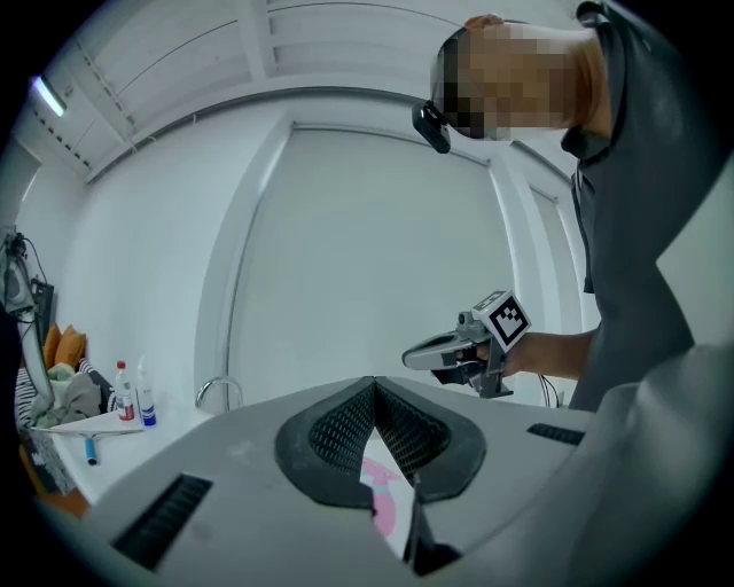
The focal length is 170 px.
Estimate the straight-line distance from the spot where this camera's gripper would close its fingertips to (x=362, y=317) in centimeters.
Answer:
63.6

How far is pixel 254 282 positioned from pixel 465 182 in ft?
4.668

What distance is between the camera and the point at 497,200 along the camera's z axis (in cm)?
101.2

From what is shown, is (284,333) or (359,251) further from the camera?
(359,251)

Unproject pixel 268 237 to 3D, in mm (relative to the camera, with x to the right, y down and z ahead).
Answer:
(-496, -274, 766)

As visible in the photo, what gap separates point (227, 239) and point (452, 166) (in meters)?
1.447

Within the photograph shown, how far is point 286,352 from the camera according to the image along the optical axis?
0.681m

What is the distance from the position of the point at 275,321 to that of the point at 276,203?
0.623 metres

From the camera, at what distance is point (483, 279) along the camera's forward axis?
0.857 m

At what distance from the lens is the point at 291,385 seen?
0.658 m

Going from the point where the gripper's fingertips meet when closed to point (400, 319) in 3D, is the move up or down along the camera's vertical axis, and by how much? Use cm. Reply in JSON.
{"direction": "down", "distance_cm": 6.4}

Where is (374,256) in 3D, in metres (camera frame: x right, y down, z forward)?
(0.024, -0.174, 0.801)

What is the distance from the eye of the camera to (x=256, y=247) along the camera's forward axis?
75.2cm

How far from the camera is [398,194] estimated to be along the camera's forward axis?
89.1 cm

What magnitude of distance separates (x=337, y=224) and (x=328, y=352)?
0.604 metres

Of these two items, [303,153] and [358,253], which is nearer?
[358,253]

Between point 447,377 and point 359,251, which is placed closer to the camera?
point 447,377

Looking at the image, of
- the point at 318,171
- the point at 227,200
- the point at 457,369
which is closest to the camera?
the point at 457,369

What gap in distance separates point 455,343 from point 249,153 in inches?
46.72

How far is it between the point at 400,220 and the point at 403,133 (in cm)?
80.7

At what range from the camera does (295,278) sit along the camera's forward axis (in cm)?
74.3

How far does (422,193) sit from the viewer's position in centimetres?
91.5

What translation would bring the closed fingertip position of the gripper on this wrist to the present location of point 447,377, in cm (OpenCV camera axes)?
(13.5, 10.2, 17.2)

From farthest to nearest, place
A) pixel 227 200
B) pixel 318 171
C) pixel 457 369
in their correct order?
1. pixel 318 171
2. pixel 227 200
3. pixel 457 369

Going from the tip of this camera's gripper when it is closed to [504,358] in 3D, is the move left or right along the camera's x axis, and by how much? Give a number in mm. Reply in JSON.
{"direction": "right", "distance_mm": 201}

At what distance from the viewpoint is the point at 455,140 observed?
3.245 feet

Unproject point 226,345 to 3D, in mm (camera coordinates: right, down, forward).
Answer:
(-654, 241, 645)
